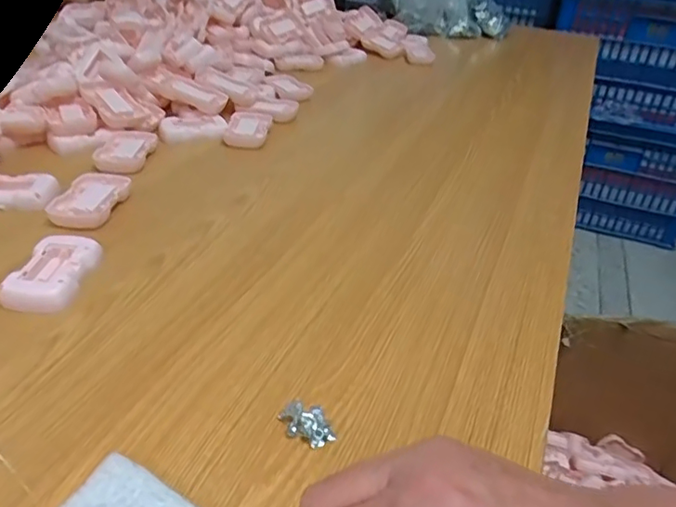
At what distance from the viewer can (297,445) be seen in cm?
34.8

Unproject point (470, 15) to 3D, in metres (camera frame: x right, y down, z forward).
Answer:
(0.311, -0.561, 1.322)

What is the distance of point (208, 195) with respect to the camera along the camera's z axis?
0.609 metres

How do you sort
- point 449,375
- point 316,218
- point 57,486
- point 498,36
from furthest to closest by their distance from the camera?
1. point 498,36
2. point 316,218
3. point 449,375
4. point 57,486

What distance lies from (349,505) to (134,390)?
0.731 ft

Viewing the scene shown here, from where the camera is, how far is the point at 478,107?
1047mm

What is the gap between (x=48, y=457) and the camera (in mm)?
328

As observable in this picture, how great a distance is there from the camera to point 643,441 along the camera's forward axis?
110.5cm

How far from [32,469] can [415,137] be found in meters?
0.827

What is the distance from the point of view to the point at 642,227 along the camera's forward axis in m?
2.060

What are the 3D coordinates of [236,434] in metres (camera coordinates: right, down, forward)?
(-0.064, 0.114, 0.353)

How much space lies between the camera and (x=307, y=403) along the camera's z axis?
37.8 centimetres

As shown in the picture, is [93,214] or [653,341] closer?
[93,214]

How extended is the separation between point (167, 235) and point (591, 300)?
1.618 meters

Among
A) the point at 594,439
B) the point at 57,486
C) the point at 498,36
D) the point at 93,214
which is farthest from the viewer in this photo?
the point at 498,36

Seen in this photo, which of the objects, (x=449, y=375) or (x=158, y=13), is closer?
(x=449, y=375)

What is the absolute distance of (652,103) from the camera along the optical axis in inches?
67.65

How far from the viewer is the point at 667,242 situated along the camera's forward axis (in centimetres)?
207.3

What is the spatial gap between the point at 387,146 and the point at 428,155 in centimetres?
7.7

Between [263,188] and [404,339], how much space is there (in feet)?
0.910

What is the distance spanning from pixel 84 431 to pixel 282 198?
343mm

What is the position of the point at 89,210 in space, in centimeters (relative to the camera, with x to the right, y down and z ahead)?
(-24.1, -4.2, 54.4)
